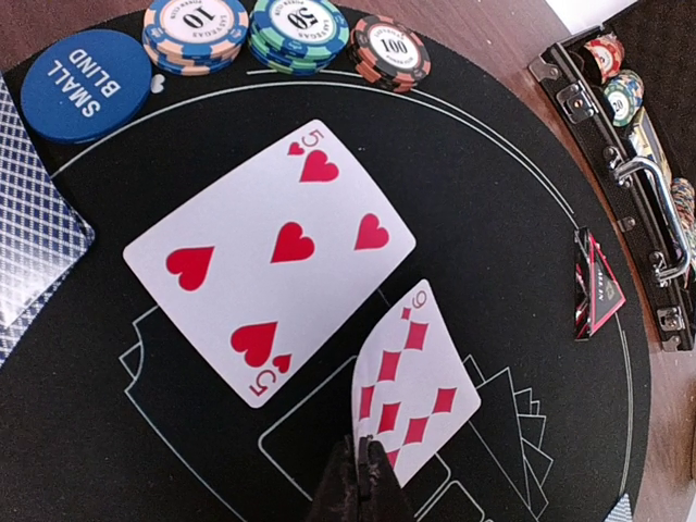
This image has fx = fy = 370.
Is the distance from the camera to the spot at pixel (151, 461) greater than the distance to the spot at pixel (586, 371)? Write 1 for yes and 0 for no.
0
Determine the distance from the spot at pixel (355, 259) to the spot at pixel (396, 117). Measure in cm.
6.8 cm
Find the depth of the spot at pixel (402, 77). Measure in cm.
14.5 cm
